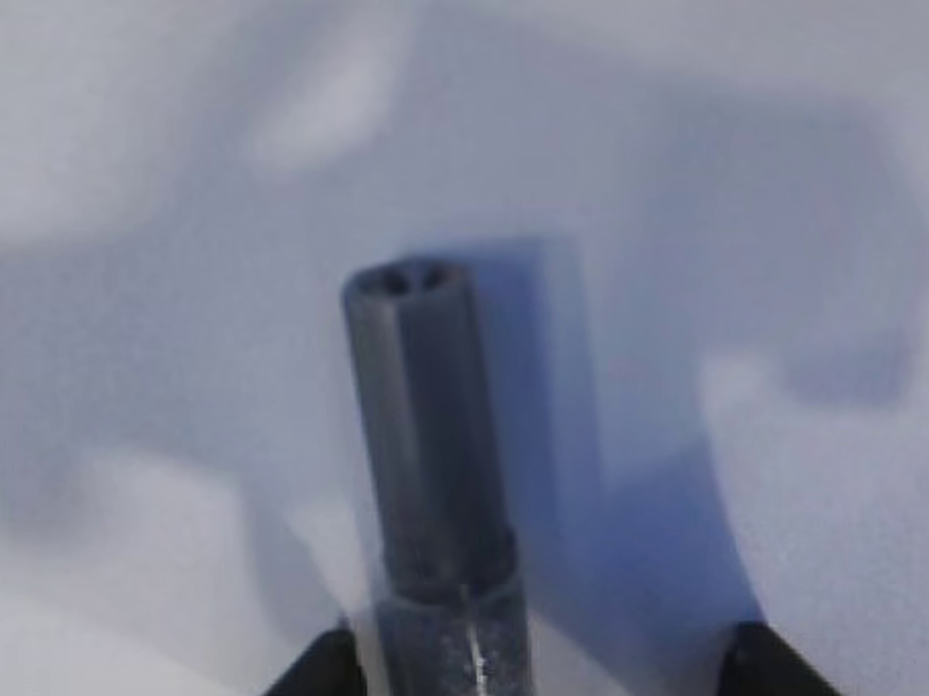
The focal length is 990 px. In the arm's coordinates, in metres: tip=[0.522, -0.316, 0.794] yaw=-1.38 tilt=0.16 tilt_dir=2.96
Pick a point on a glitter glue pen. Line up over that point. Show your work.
Glitter glue pen: pixel (453, 692)
Where the gripper would land: (538, 656)
Error right in the picture ≈ -0.009 m
Error up in the picture ≈ 0.007 m, ignoring height (the point only appears below the landing spot because of the viewpoint)
Picture right, in the arm's axes = (cos(yaw), sin(yaw)) = (cos(-1.38), sin(-1.38)) = (0.190, -0.982)
Picture up, in the arm's axes = (-sin(yaw), cos(yaw)) = (0.982, 0.190)
Move = error right × picture right + error up × picture up = -0.009 × (0.190, -0.982) + 0.007 × (0.982, 0.190) = (0.005, 0.010) m
Target = tip + move = (0.522, -0.316) + (0.005, 0.010) = (0.527, -0.306) m
Length of the move = √(0.005² + 0.010²) = 0.011 m
Lined up already (within 0.02 m)? 0.011 < 0.02, so yes
